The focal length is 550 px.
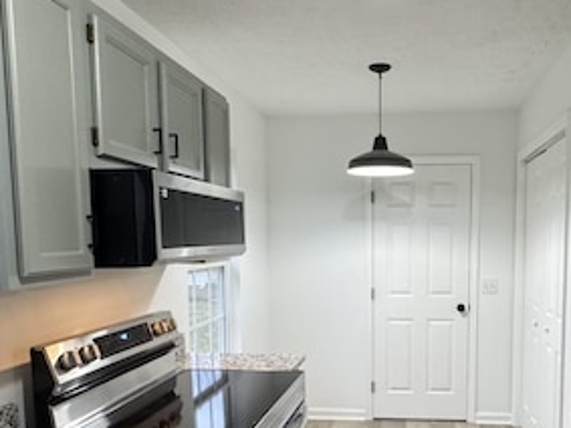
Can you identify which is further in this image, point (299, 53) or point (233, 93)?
point (233, 93)

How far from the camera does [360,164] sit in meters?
3.11

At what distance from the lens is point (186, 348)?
2.81m

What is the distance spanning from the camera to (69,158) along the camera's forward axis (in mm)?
1643

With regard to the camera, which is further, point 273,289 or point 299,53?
point 273,289

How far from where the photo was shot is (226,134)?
2.82 meters

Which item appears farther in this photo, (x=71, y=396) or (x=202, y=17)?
(x=202, y=17)

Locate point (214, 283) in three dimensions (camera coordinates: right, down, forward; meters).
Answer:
(-0.43, 0.47, 3.63)

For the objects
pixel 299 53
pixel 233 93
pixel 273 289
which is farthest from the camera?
pixel 273 289

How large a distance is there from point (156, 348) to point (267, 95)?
208 cm

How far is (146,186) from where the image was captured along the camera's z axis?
66.9 inches

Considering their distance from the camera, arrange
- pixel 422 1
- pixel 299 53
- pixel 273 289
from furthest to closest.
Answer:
pixel 273 289, pixel 299 53, pixel 422 1

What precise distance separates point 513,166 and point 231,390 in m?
2.88

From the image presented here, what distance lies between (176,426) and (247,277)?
7.12 ft

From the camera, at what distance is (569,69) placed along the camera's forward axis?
8.81 feet

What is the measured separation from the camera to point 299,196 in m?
4.38

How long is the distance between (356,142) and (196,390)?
2641mm

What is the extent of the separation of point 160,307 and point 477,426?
8.70ft

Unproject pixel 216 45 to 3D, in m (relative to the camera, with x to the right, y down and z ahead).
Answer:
(-0.31, -0.81, 2.93)

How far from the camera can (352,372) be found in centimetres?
423

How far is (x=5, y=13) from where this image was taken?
1456 mm

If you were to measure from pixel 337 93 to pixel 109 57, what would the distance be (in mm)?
2074

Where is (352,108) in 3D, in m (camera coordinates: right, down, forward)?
(0.51, -0.75, 4.10)
